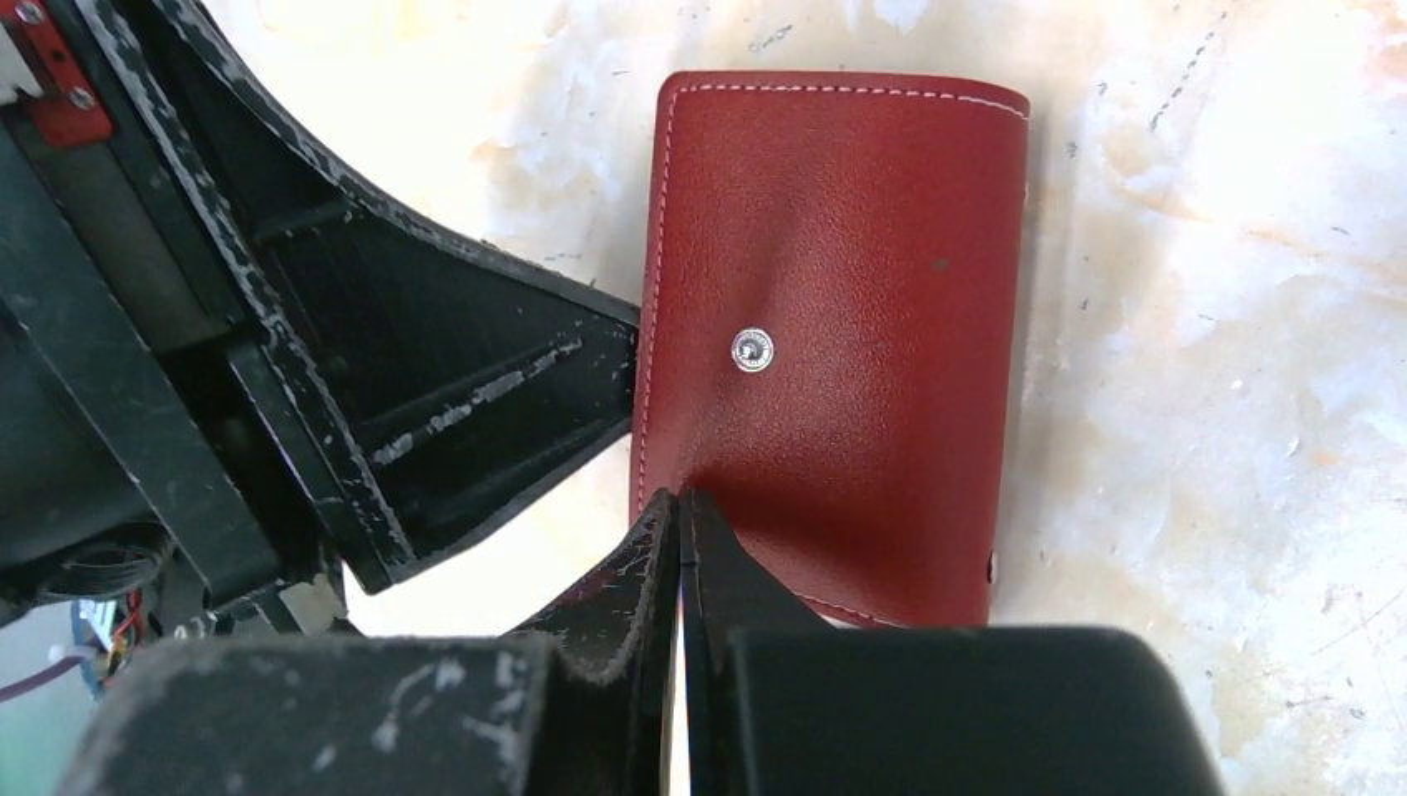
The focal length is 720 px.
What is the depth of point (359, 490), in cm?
11.9
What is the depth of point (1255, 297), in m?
0.12
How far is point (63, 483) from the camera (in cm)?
10.5
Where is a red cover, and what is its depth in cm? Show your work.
Pixel: (837, 194)
Edges: (640, 331), (1009, 359)
Span in pixels = √((1009 − 640)² + (359 − 331)²) = 370 px
Actual span ≈ 7.3 cm
Depth = focal length × actual span ÷ span in pixels = 720 × 7.3 ÷ 370 = 14.2 cm
